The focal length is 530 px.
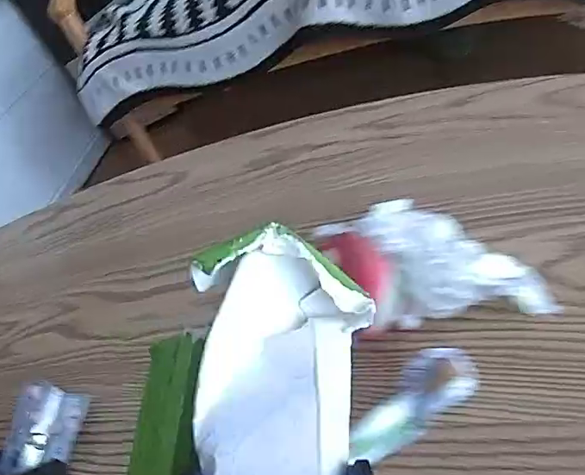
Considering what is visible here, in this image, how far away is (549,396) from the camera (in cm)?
20.7

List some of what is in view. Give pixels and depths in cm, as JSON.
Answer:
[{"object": "blister pack", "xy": [46, 427], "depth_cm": 27.3}]

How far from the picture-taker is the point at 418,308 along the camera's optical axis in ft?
0.77

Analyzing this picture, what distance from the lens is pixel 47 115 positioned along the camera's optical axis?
65.16 inches

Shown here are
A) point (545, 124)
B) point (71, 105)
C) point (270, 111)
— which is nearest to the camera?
point (545, 124)

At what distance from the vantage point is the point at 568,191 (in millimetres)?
290

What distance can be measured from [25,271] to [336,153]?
0.34 meters

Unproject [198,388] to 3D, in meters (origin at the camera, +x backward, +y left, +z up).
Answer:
(-0.126, 0.023, -0.037)

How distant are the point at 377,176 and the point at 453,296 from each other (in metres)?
0.16

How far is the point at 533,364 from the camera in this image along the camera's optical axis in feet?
0.73

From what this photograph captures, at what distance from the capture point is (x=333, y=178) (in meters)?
0.39

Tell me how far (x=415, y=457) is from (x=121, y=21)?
1.21m

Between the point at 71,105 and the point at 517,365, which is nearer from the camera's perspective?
the point at 517,365

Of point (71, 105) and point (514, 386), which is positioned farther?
point (71, 105)

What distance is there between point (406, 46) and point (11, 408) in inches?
60.09

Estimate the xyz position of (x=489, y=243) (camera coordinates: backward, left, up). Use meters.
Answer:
(-0.285, -0.111, 0.000)

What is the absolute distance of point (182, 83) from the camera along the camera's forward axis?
1141 millimetres

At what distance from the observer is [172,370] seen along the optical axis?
0.521 ft
